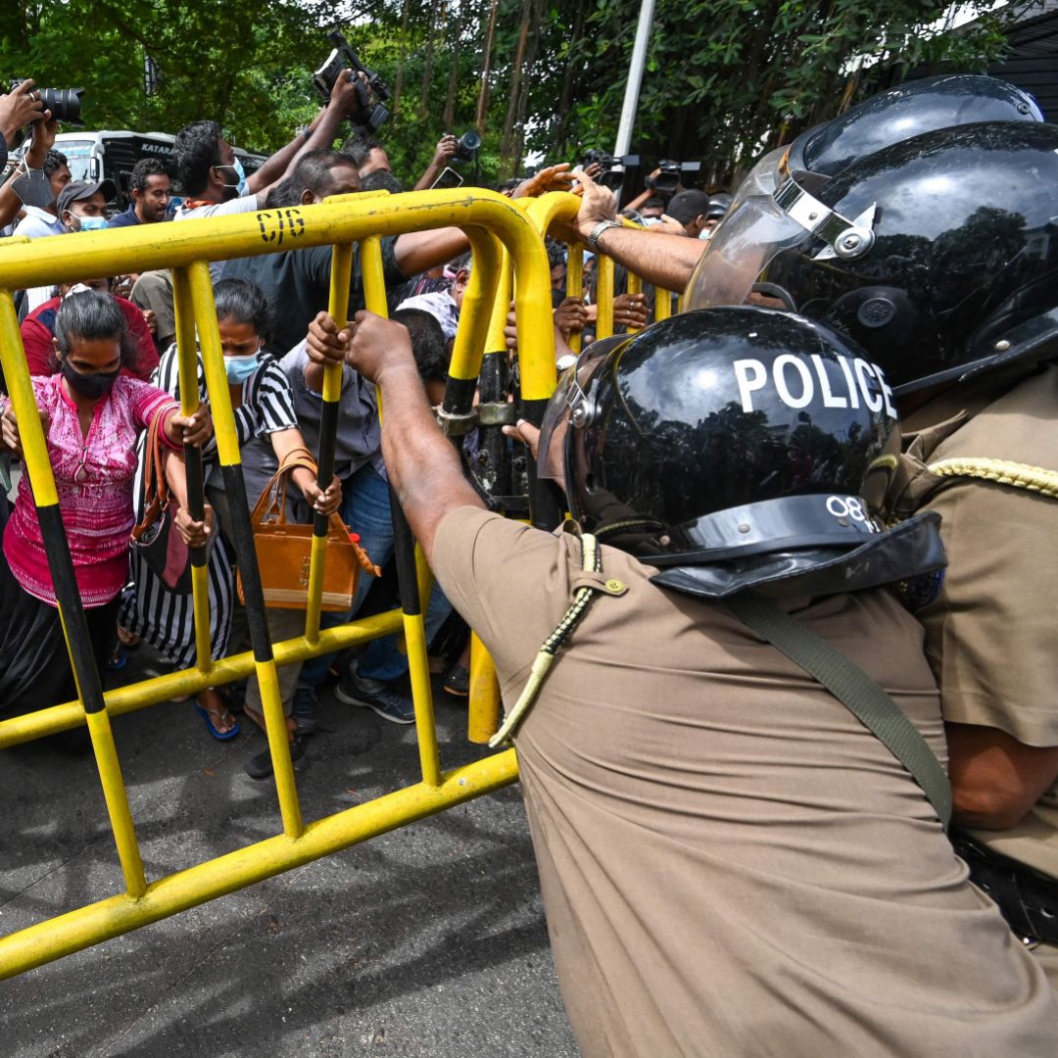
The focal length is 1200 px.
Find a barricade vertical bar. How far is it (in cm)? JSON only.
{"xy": [242, 545], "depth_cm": 197.2}
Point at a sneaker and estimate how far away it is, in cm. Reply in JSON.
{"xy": [375, 699], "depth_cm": 323.1}
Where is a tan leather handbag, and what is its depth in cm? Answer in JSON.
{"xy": [298, 548], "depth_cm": 242.7}
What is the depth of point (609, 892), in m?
1.561
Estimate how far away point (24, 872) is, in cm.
253.3
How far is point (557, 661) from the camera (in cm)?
159.0
